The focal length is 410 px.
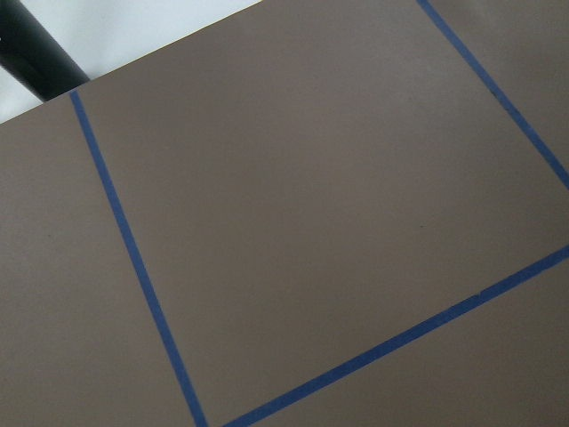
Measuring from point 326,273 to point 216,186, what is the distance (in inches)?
5.60

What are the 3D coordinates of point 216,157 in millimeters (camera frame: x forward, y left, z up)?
(432, 72, 61)

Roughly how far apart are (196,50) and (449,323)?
1.288ft

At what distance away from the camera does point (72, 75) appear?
0.535 metres

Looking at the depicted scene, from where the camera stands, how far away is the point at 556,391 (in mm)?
341

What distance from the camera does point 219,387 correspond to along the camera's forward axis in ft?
1.203

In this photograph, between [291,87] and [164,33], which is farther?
[164,33]

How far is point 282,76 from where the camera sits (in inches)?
17.88

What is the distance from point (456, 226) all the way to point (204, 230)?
24.2 centimetres

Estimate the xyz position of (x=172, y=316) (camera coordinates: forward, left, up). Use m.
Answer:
(0.389, 0.105, -0.094)

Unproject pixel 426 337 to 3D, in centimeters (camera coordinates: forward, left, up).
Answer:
(36.3, -12.4, -10.7)

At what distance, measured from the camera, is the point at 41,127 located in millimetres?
464

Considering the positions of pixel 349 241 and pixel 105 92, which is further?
pixel 105 92

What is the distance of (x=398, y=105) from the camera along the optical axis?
16.95 inches

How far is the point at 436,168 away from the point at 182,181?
0.256 metres

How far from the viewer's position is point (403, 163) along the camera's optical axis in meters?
0.411

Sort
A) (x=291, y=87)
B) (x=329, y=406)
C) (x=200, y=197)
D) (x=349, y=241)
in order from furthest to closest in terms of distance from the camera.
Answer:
1. (x=291, y=87)
2. (x=200, y=197)
3. (x=349, y=241)
4. (x=329, y=406)

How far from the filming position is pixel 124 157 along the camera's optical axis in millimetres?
442

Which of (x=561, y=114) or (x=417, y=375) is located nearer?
(x=417, y=375)

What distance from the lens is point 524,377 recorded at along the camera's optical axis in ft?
1.136

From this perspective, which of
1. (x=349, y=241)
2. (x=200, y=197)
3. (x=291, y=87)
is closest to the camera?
(x=349, y=241)

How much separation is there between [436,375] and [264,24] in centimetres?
40.8

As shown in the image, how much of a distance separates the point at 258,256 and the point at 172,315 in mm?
98
